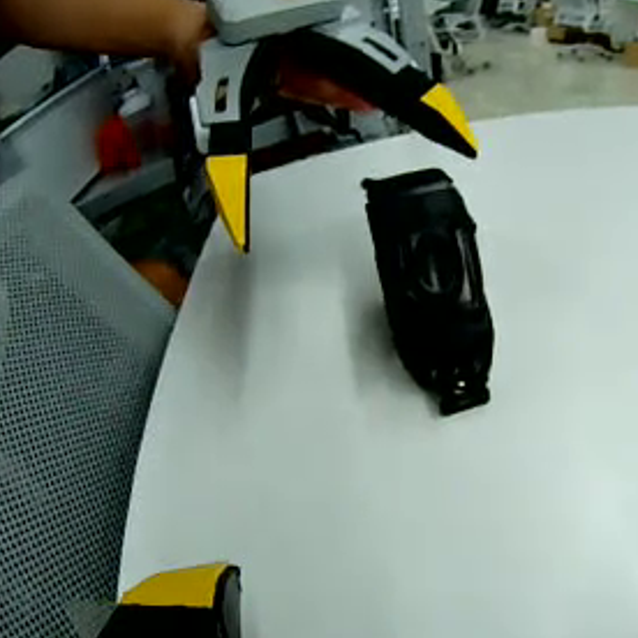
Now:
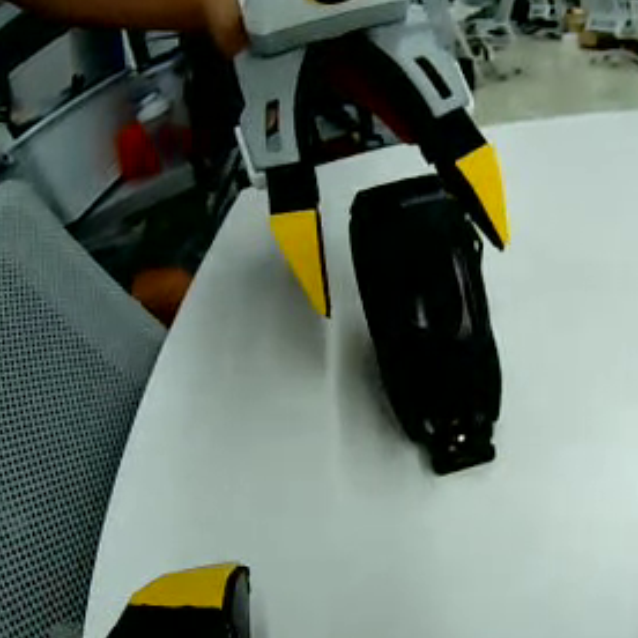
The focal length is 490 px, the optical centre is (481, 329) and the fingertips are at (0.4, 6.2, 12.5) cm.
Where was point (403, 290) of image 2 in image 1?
[413, 261]
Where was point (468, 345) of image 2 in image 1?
[466, 308]
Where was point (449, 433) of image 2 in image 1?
[452, 380]
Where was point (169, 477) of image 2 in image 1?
[191, 448]
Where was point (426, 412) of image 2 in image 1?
[432, 364]
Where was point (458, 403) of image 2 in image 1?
[459, 354]
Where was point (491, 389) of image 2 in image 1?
[485, 344]
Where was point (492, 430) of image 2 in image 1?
[487, 378]
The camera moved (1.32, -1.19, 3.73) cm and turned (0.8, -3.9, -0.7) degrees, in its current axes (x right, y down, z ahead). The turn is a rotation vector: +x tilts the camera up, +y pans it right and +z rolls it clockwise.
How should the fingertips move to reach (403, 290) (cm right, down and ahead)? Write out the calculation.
Match in image 1: (413, 261)
Lens distortion: small
Without the rotation = (413, 261) rotated by (-0.8, 3.9, 0.7) degrees = (448, 268)
Disparity in x = 448 - 403 = 45 px
Pixels from centre = 448 - 481 = -33 px
Depth = (focal length * move right - pixels from centre * move ahead) / disparity = (490 * 1.32 - (-33) * 3.73) / 45 = (646.8 - (-123.09)) / 45 = 769.89 / 45 = 17.1 cm
Right of the camera = (x - centre x) * depth / focal length = (403 - 481) * 17.1 / 490 = -2.7 cm
Down from the camera = (y - centre y) * depth / focal length = (290 - 329) * 17.1 / 490 = -1.4 cm
Offset = (right, down, depth) - fingertips = (-2.7, -1.4, 17.1) - (0.4, 6.2, 12.5) = (-3.1, -7.6, 4.6) cm
Is that point where the fingertips would close? no
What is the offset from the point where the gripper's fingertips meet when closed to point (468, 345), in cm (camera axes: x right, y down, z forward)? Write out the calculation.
Match in image 1: (466, 308)
Lens distortion: small
Without the rotation = (466, 308) rotated by (-0.8, 3.9, 0.7) degrees = (500, 315)
Disparity in x = 500 - 468 = 32 px
Pixels from centre = 500 - 481 = 19 px
Depth = (focal length * move right - pixels from centre * move ahead) / disparity = (490 * 1.32 - 19 * 3.73) / 32 = (646.8 - 70.87) / 32 = 575.93 / 32 = 18.0 cm
Right of the camera = (x - centre x) * depth / focal length = (468 - 481) * 18.0 / 490 = -0.5 cm
Down from the camera = (y - centre y) * depth / focal length = (345 - 329) * 18.0 / 490 = 0.6 cm
Offset = (right, down, depth) - fingertips = (-0.5, 0.6, 18.0) - (0.4, 6.2, 12.5) = (-0.9, -5.6, 5.5) cm
Is that point where the fingertips would close? no
